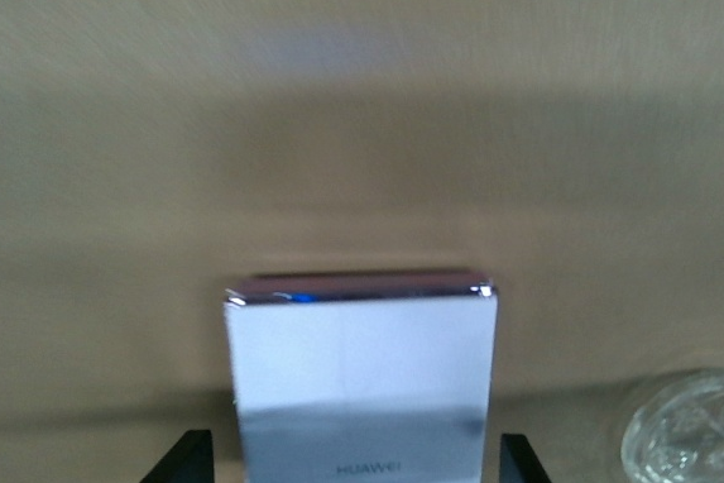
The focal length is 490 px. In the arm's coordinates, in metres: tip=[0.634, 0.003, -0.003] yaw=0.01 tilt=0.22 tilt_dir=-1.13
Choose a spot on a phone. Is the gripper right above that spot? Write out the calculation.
Phone: pixel (360, 398)
Spot straight below the gripper: (361, 445)
Gap right in the image ≈ 0.000 m
Gap up in the image ≈ 0.023 m
Image right, in the arm's axes = (cos(yaw), sin(yaw)) = (cos(0.01), sin(0.01)) = (1.000, 0.010)
Image up, in the arm's axes = (-sin(yaw), cos(yaw)) = (-0.010, 1.000)
Move = gap right × image right + gap up × image up = 0.000 × (1.000, 0.010) + 0.023 × (-0.010, 1.000) = (0.000, 0.023) m
New position = tip + move = (0.634, 0.003) + (0.000, 0.023) = (0.634, 0.026) m
Distance to move = √(0.000² + 0.023²) = 0.023 m
Lined up (within 0.02 m)? 0.023 ≥ 0.02, so no
